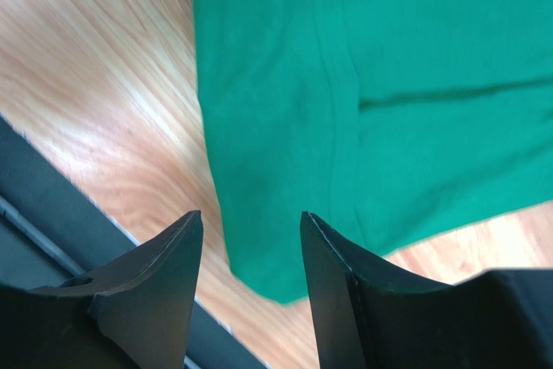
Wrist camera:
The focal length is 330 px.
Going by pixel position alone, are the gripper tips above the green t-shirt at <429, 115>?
no
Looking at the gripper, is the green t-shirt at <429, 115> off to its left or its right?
right
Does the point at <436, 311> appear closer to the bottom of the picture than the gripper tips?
yes
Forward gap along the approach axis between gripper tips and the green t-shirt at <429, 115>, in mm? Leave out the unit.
98
